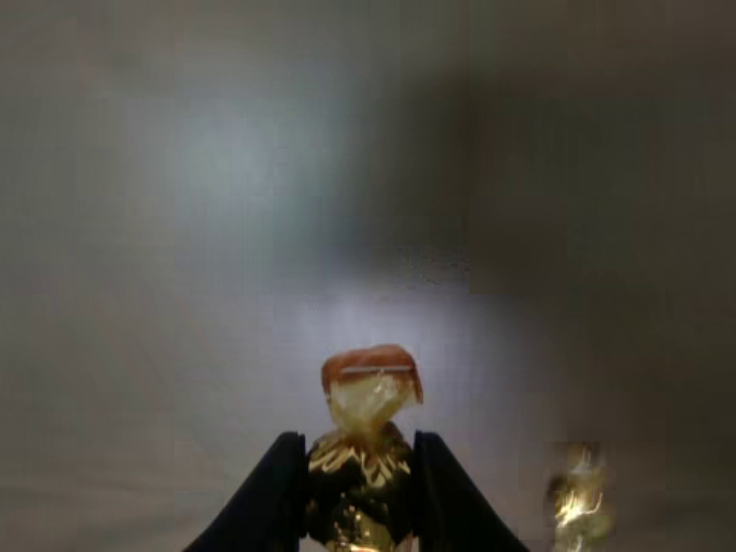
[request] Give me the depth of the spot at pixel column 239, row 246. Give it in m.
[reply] It's about 0.187 m away.
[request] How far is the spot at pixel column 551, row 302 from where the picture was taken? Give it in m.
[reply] Maybe 0.188 m.
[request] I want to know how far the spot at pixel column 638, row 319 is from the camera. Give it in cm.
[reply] Its depth is about 18.8 cm.
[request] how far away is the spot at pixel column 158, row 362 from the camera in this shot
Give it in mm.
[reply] Approximately 200 mm.
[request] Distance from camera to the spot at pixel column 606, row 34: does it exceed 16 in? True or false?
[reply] False
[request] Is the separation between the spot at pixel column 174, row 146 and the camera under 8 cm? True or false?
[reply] False
